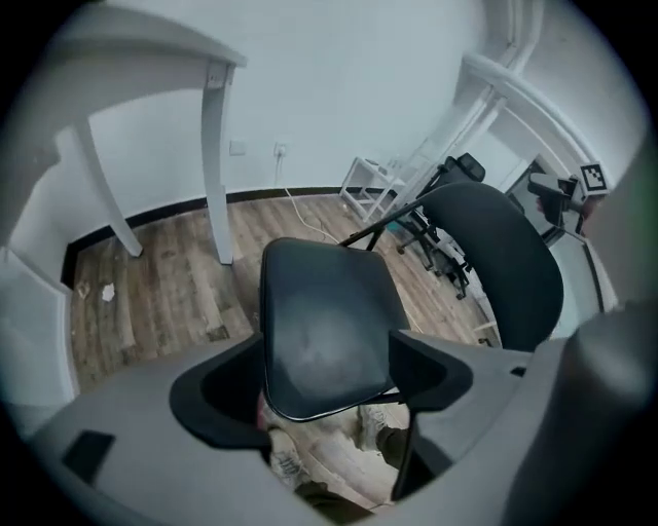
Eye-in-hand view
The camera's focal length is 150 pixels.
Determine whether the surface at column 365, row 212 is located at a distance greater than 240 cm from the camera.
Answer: No.
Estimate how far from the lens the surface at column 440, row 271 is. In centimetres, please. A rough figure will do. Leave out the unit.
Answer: 147
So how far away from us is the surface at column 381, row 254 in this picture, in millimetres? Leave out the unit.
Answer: 1248
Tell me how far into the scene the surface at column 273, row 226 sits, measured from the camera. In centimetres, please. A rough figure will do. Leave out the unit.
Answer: 95
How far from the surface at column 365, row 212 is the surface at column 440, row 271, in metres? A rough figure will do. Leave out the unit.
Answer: 1.06
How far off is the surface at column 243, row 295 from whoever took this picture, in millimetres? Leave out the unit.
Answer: 648
